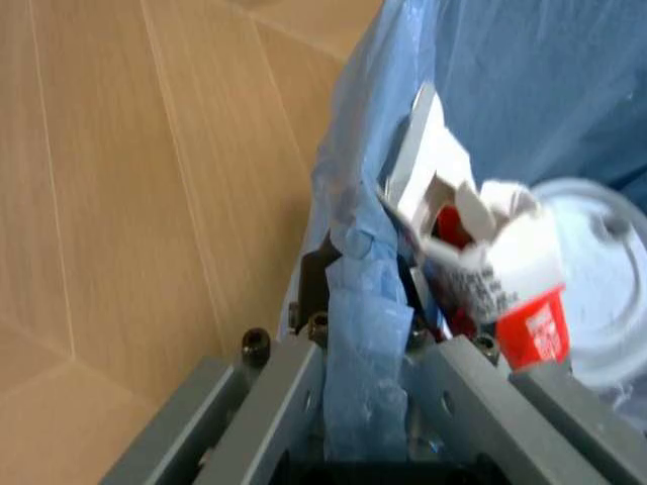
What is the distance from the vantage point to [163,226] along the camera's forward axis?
386 millimetres

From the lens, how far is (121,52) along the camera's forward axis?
17.94 inches

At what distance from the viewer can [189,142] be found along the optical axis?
1.374ft

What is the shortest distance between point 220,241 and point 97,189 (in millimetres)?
163

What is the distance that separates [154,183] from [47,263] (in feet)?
0.440

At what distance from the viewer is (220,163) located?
41.2cm

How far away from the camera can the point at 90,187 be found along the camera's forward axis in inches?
15.70

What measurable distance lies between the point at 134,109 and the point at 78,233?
14.0 centimetres

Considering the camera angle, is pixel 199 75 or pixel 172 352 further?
pixel 199 75

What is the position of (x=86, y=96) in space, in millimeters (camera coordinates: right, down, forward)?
(-314, -149, 434)

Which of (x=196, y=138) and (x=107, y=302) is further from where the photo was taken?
(x=196, y=138)

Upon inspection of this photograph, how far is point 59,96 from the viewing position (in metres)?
0.433

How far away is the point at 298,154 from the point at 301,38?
14.5cm

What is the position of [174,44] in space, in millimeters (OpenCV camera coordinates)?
(-208, -213, 461)

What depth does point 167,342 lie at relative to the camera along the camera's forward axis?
1.173 feet

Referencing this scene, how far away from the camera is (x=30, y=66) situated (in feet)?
1.460

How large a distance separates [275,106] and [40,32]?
34.7 centimetres

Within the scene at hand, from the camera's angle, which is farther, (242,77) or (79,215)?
(242,77)

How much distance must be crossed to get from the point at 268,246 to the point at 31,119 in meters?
0.338

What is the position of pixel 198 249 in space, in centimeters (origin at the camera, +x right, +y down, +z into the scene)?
(-14.3, 0.4, 38.2)

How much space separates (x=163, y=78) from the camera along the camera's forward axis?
0.445m

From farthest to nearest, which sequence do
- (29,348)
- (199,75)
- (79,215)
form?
1. (199,75)
2. (79,215)
3. (29,348)

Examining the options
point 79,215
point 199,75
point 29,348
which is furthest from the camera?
point 199,75
